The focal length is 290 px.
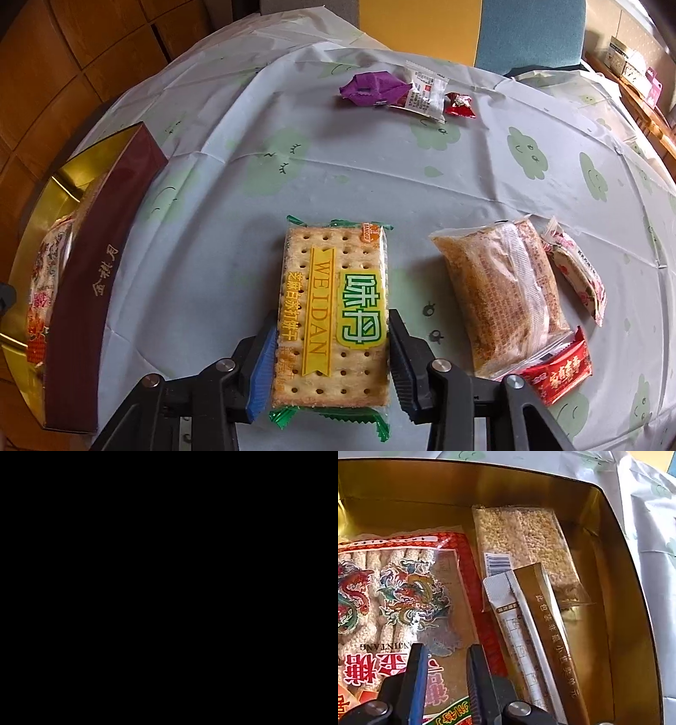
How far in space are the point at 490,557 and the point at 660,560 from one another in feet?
0.67

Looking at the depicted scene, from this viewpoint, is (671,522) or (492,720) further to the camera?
(671,522)

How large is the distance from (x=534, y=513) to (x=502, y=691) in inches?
7.71

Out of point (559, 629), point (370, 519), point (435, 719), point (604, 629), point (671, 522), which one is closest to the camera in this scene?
point (435, 719)

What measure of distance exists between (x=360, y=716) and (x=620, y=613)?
0.640 feet

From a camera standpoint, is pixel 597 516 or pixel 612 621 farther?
pixel 597 516

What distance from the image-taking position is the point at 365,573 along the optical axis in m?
0.20

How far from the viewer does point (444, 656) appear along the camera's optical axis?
7.33 inches

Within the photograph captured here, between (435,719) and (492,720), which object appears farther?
(435,719)

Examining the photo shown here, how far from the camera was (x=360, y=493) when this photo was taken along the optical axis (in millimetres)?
265

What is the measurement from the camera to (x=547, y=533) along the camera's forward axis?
0.24 metres

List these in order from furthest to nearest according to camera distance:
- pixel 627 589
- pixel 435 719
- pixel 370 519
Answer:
pixel 370 519 → pixel 627 589 → pixel 435 719

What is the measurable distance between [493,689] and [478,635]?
110 mm

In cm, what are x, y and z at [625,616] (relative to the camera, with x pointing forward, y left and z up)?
(20.4, -9.0, -2.2)

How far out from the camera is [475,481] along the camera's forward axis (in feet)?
0.86

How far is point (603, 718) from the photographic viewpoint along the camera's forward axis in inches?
7.28

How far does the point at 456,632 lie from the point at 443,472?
0.15m

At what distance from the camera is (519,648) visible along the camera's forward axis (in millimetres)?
177

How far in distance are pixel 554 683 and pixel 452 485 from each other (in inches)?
7.98

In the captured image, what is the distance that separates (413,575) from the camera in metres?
0.21

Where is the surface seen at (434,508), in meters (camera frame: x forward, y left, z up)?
(0.278, 0.072, 0.080)

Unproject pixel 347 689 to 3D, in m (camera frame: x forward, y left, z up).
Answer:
(0.150, 0.094, -0.064)

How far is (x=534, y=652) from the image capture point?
17.6 centimetres
